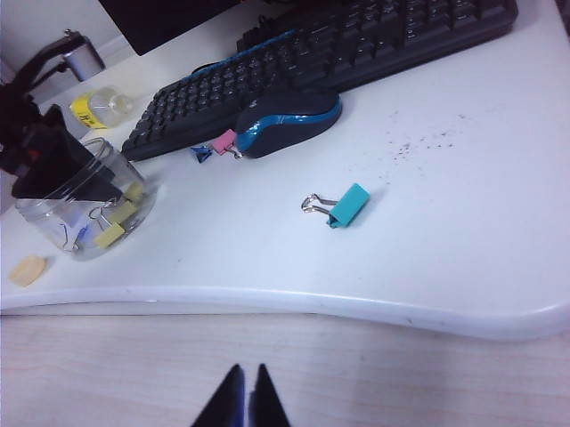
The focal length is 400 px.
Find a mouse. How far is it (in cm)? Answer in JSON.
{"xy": [280, 120], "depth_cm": 32.6}
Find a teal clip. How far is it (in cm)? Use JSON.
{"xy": [347, 208], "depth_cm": 23.1}
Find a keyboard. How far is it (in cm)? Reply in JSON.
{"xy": [347, 44], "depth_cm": 37.8}
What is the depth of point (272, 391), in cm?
8.3
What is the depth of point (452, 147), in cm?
24.1
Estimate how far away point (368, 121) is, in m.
0.311
